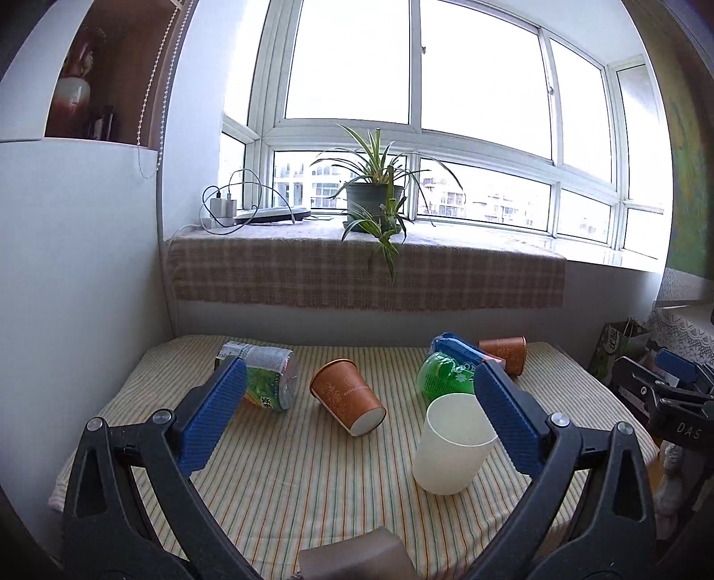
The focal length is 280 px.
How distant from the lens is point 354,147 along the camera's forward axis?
3.726 feet

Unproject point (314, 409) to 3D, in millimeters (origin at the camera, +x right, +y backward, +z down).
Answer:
(-59, -340, 171)

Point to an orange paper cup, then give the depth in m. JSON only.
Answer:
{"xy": [348, 397], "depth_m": 0.297}

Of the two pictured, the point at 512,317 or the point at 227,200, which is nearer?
the point at 512,317

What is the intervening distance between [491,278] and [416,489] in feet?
1.46

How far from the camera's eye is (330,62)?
1.01 meters

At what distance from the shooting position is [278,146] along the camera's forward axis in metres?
1.11

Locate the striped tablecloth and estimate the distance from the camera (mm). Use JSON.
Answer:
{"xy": [295, 482], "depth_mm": 225}

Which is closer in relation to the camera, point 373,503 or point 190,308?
point 373,503

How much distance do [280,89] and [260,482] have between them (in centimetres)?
138.9

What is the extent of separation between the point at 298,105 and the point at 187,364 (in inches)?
46.85

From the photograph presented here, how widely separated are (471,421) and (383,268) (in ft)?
1.09

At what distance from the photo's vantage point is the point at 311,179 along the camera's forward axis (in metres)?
1.22

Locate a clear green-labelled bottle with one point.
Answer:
[263,379]

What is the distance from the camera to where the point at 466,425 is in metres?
0.24

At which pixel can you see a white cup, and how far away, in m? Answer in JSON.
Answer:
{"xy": [451, 446], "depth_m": 0.188}

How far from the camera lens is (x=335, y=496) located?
0.21 m

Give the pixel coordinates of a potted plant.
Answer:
(375, 201)

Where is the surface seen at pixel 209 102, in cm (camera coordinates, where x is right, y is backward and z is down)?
(-41.1, -56.1, -50.0)

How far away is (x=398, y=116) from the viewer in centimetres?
112.2

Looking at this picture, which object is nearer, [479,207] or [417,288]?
[417,288]

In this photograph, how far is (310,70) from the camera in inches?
40.11
